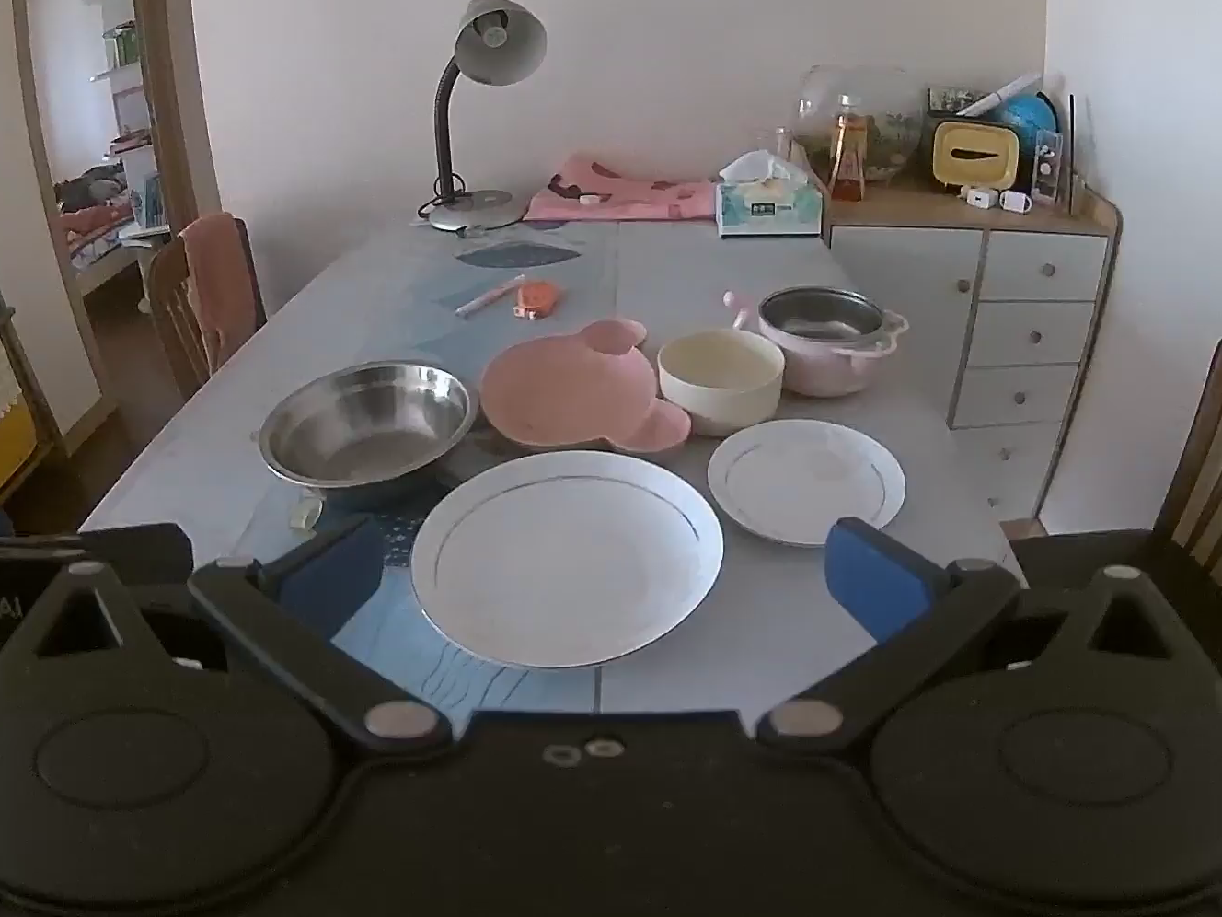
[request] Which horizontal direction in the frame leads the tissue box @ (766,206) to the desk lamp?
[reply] left
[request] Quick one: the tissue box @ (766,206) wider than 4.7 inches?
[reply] no
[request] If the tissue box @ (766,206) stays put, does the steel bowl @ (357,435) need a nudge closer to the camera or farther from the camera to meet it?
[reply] farther
